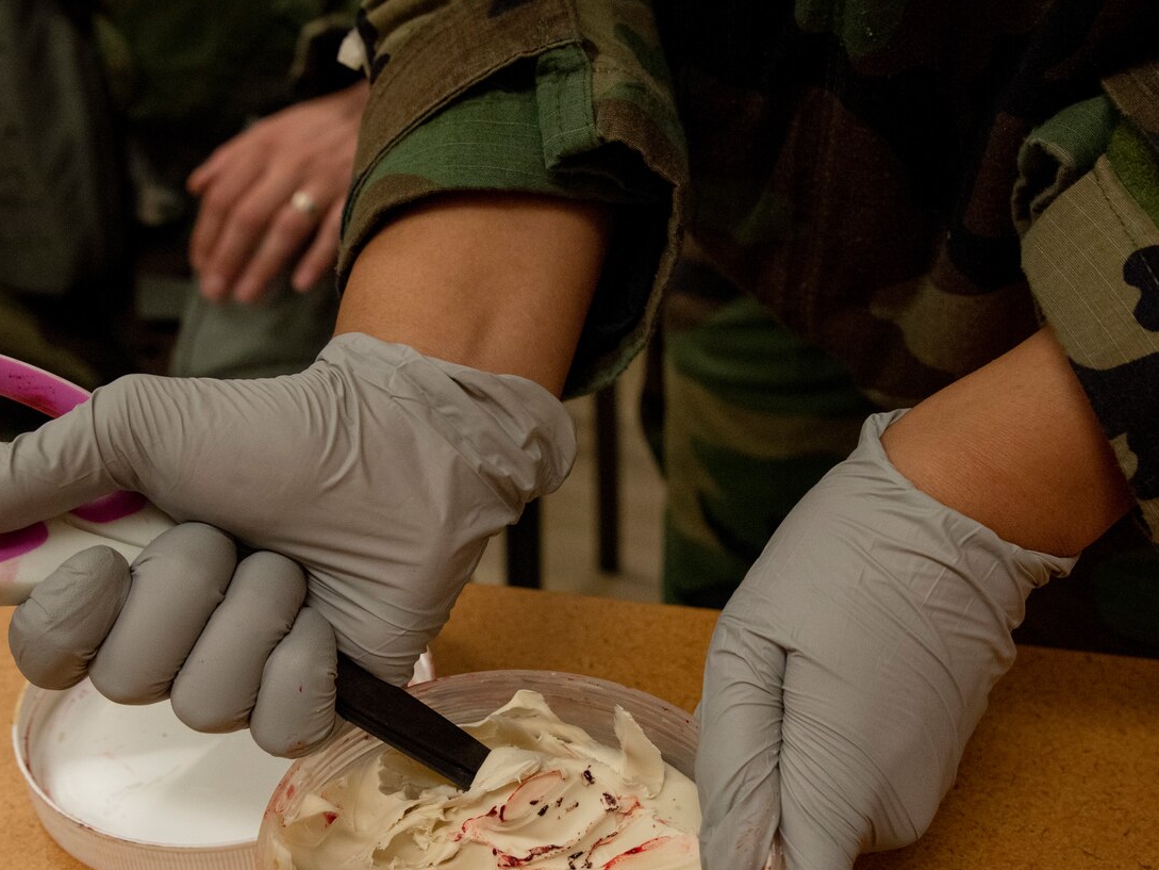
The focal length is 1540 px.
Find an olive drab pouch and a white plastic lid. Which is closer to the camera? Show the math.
Olive drab pouch: at (10, 83), depth ≈ 73.4 cm
White plastic lid: at (146, 788), depth ≈ 44.1 cm
Depths: 44.1 < 73.4
Answer: white plastic lid
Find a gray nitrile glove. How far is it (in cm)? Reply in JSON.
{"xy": [844, 728], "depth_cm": 39.1}
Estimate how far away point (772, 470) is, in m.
0.651
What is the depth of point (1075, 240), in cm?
38.8
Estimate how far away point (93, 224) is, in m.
0.778
